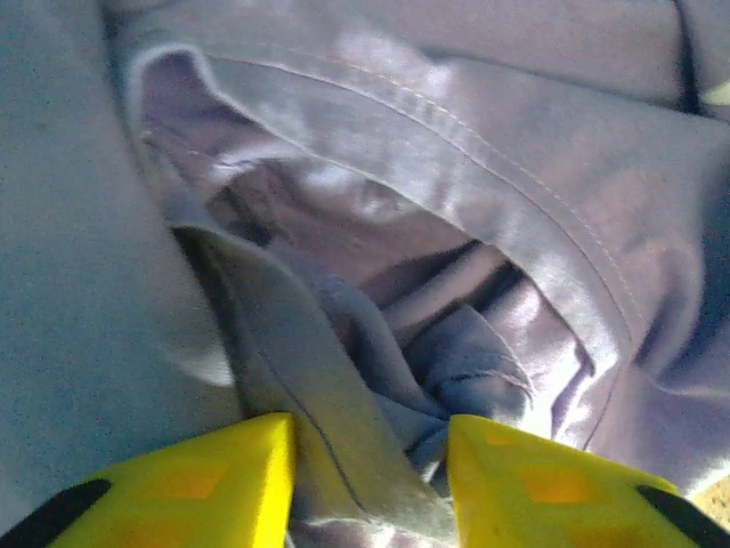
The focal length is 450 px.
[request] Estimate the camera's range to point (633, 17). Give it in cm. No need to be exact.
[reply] 11 cm
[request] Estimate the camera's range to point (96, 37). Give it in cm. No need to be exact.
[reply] 9 cm
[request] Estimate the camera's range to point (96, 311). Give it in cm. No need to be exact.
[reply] 8 cm
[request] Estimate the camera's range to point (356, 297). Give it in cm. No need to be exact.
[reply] 9 cm
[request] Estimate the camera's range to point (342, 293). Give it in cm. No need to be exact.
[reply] 9 cm
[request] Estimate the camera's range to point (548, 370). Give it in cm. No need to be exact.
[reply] 12 cm
